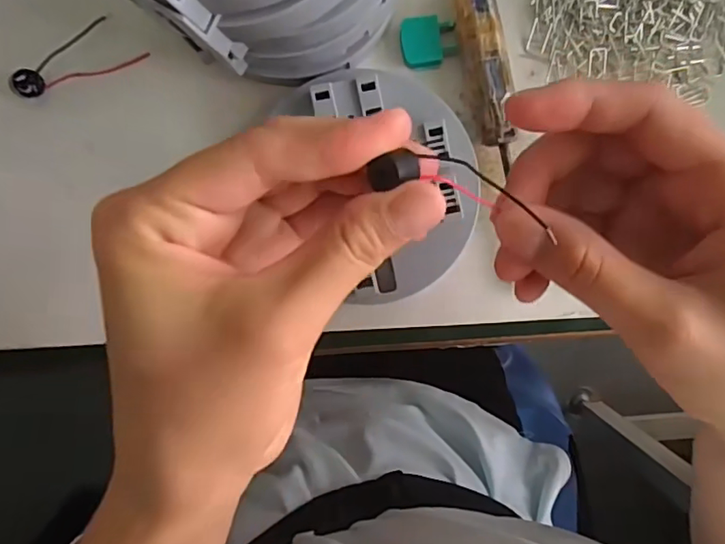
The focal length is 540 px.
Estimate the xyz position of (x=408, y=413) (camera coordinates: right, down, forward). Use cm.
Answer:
(3.5, 10.6, 40.0)

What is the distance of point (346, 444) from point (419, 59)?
0.251 meters

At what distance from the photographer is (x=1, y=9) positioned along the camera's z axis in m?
0.250

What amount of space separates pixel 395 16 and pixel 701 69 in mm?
152

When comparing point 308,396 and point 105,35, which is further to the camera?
point 308,396

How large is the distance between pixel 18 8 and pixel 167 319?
0.193 m

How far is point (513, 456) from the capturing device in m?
0.415

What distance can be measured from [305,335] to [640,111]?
11.0 cm

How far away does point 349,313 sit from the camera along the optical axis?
0.806ft

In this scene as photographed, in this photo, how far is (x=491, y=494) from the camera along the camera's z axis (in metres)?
0.353

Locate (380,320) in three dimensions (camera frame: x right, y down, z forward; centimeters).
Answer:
(0.9, 2.3, 25.1)

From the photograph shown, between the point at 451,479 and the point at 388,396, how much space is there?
93 mm

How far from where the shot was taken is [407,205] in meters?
0.139

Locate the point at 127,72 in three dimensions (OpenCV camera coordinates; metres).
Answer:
(-0.104, -0.090, 0.255)

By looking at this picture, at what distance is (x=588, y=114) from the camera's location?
0.484ft

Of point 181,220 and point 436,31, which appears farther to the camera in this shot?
point 436,31

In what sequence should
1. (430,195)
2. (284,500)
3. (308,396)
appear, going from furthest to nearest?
(308,396) → (284,500) → (430,195)

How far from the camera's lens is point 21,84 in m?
0.243

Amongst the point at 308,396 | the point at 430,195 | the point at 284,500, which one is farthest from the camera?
the point at 308,396

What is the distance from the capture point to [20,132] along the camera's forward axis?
25.8 cm

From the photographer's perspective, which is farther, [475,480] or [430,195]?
[475,480]

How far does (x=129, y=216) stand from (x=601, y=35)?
22.5 centimetres

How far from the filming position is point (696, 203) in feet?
0.476
